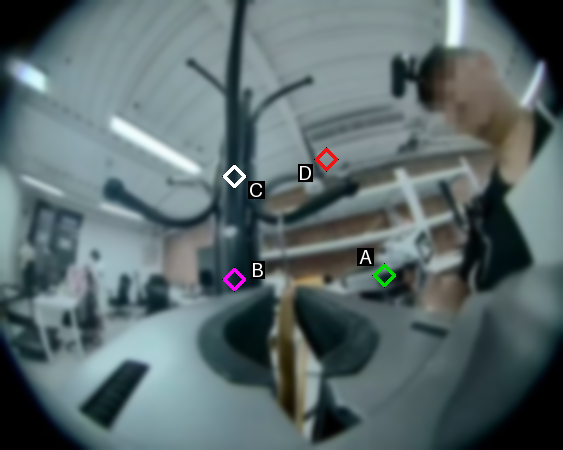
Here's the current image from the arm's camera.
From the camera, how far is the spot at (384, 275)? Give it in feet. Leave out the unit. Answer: 0.6
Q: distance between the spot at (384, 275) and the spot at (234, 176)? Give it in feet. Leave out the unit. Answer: 0.8
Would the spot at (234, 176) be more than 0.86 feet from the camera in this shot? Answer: no
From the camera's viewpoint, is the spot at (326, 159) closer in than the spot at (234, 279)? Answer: no
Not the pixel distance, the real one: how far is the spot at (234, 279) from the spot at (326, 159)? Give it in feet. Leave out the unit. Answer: 6.3
